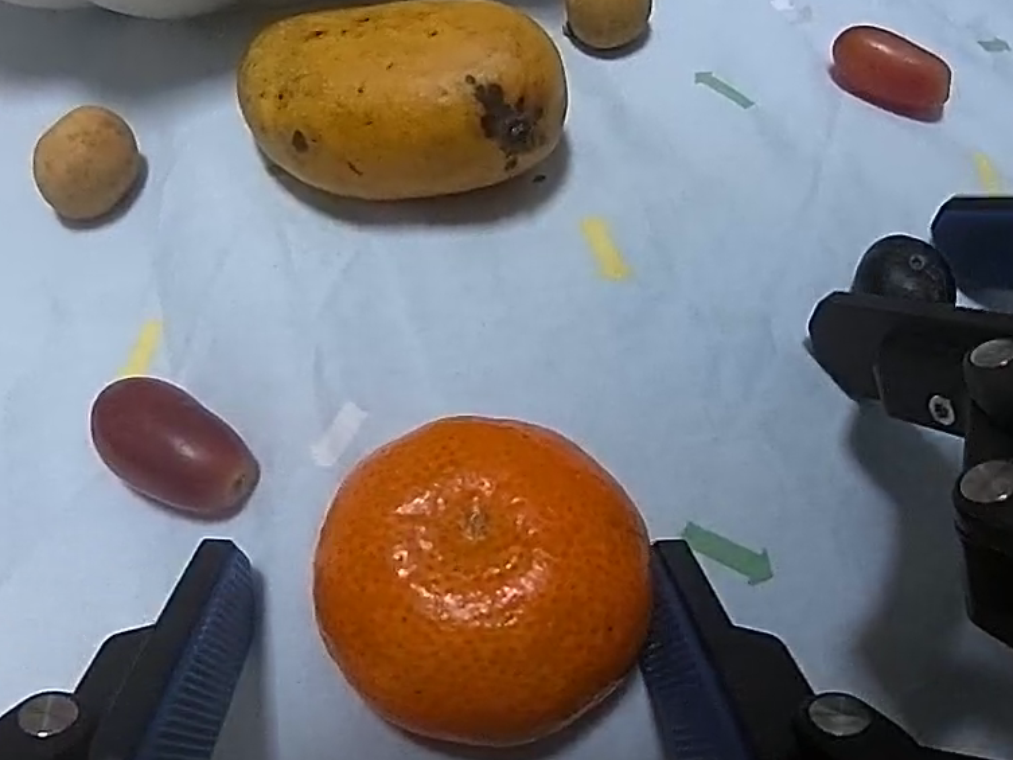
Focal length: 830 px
- Tell me how wide the large orange mandarin at [484, 587] is.
(a) 67 millimeters
(b) 43 millimeters
(c) 28 millimeters
(d) 18 millimeters
- b
- What distance is the large orange mandarin at [484, 587] from the camera at?
(a) 43 millimeters
(b) 94 millimeters
- b
